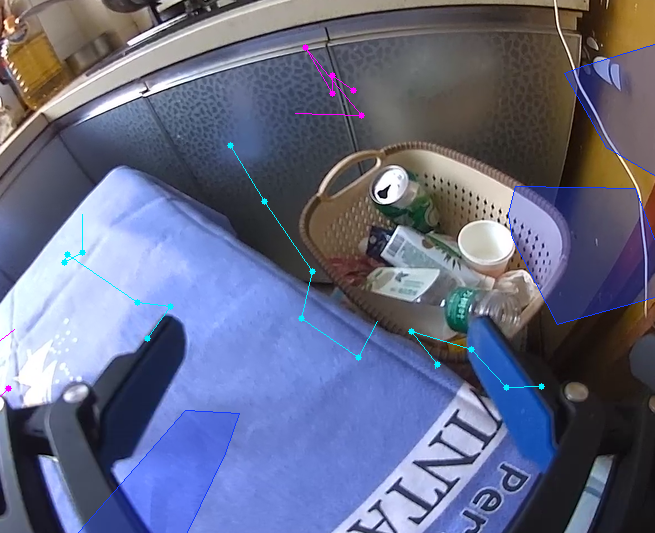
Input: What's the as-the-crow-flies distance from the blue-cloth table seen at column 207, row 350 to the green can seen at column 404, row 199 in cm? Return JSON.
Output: {"value_cm": 29.8}
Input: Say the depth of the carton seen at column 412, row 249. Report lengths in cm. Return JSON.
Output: {"value_cm": 38.4}
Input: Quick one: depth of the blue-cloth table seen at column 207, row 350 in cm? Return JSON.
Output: {"value_cm": 20.2}
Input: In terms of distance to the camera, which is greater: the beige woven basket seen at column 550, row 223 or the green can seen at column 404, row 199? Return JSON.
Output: {"value": "green can"}
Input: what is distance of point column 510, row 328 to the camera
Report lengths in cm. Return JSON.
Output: {"value_cm": 25.1}
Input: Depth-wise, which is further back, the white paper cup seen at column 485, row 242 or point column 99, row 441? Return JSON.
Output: {"value": "white paper cup seen at column 485, row 242"}
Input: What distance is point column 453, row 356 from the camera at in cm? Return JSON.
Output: {"value_cm": 26.3}
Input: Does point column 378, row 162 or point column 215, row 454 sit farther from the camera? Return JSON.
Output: {"value": "point column 378, row 162"}
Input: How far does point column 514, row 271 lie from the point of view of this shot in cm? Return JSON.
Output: {"value_cm": 37.7}
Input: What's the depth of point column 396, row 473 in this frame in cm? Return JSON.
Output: {"value_cm": 15.3}
